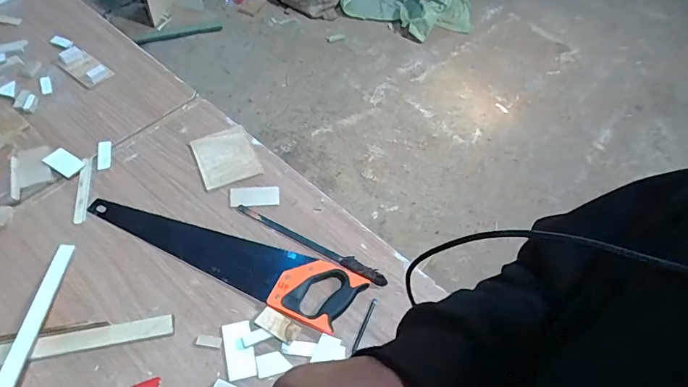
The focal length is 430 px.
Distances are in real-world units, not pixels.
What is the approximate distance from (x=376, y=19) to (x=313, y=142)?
3.327ft

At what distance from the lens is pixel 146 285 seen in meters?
0.728

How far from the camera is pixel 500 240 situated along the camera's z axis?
1.616 meters

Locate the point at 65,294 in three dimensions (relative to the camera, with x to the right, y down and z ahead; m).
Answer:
(-0.464, 0.168, 0.708)

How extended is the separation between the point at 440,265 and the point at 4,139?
1360 millimetres

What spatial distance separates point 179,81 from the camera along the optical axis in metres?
0.998

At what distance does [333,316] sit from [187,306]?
24.6 centimetres

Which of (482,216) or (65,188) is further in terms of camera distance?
(482,216)

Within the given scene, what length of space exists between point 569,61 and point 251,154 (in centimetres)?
224.5

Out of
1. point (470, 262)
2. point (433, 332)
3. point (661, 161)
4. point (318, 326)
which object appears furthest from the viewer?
point (661, 161)

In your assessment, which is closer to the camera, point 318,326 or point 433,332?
point 433,332

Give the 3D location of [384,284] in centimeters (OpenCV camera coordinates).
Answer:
(7.2, 16.2, 75.7)

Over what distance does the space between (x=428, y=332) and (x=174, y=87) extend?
0.889 metres

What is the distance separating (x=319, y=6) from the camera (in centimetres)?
245.5

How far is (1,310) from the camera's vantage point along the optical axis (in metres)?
0.688

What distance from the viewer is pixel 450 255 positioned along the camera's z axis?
1.630 metres

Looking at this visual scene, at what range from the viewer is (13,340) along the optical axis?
2.075 feet

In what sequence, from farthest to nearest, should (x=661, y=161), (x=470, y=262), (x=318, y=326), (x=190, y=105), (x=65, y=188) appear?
(x=661, y=161), (x=470, y=262), (x=190, y=105), (x=65, y=188), (x=318, y=326)

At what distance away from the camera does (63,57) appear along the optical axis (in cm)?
102.1

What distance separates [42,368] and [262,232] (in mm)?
389

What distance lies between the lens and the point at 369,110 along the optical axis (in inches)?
80.30

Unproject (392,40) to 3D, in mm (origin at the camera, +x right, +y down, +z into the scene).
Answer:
(265, -843, 2339)

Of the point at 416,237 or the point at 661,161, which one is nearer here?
the point at 416,237
